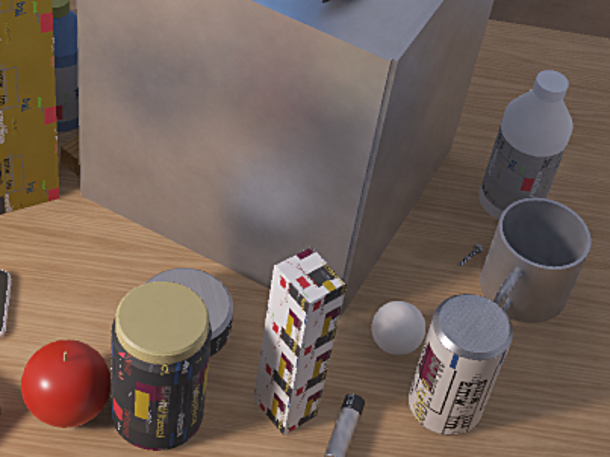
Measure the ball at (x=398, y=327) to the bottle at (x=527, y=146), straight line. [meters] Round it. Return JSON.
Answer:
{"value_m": 0.22}
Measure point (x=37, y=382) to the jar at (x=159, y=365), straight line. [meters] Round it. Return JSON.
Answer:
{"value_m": 0.12}
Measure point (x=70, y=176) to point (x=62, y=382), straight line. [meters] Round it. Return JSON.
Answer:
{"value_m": 0.29}
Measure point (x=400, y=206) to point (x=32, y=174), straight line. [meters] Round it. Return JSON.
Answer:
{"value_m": 0.34}
